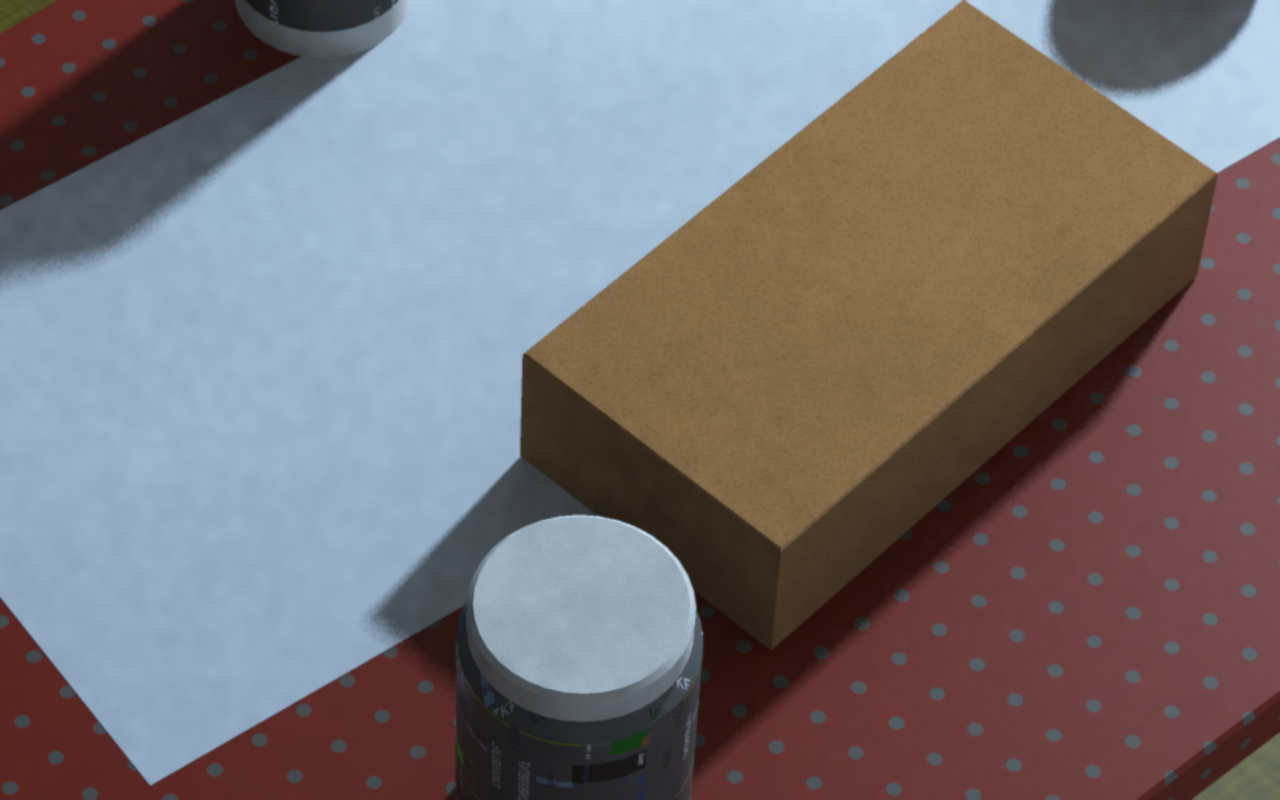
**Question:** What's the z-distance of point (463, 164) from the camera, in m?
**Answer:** 1.8

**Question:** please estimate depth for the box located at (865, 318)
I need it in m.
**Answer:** 1.7

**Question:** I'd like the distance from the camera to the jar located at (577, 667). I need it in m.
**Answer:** 1.5

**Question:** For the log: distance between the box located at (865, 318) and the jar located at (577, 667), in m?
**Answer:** 0.2

